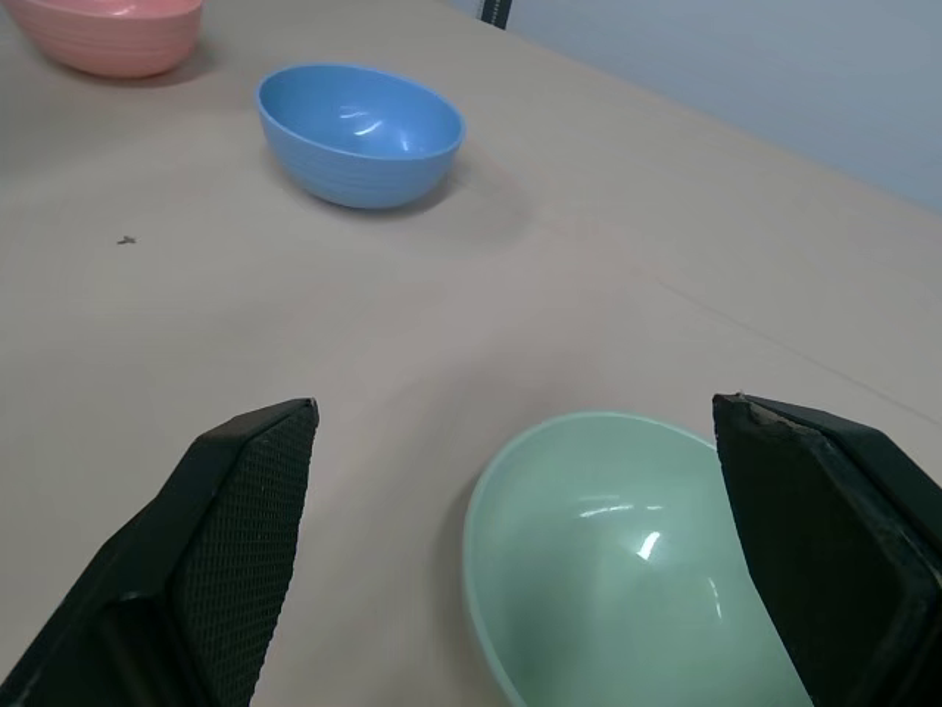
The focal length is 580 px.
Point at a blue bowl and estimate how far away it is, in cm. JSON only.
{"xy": [361, 136], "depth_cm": 40.8}
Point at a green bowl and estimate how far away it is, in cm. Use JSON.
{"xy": [610, 592], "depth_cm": 22.3}
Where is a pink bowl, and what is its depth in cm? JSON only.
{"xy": [155, 25], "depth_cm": 39.5}
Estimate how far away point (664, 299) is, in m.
0.386
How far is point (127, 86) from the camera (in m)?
0.409
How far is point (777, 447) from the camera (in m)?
0.079
